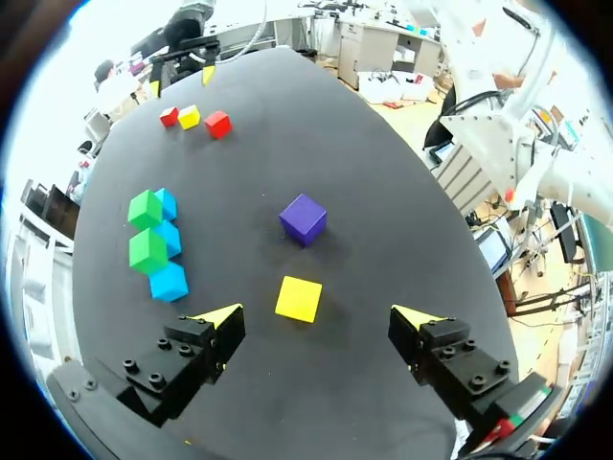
1 cm of clearance, enough for the yellow cube at x=299, y=296? Return a boolean. -> False
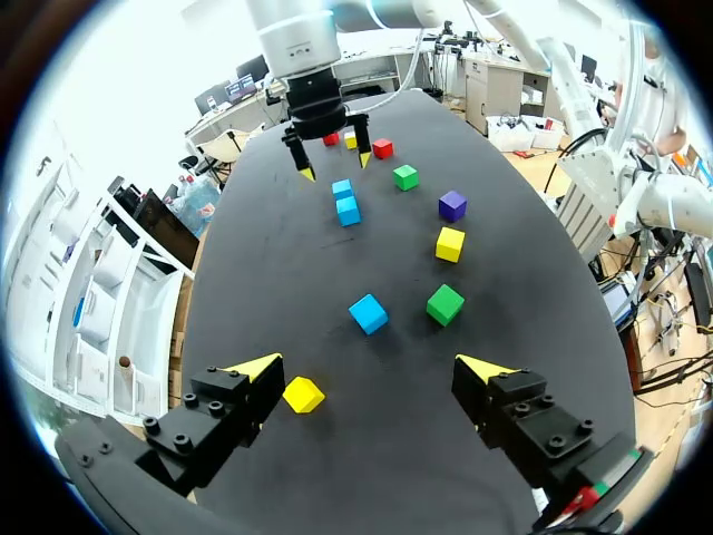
6 cm of clearance, enough for the blue cube at x=370, y=314? Return a boolean. -> True
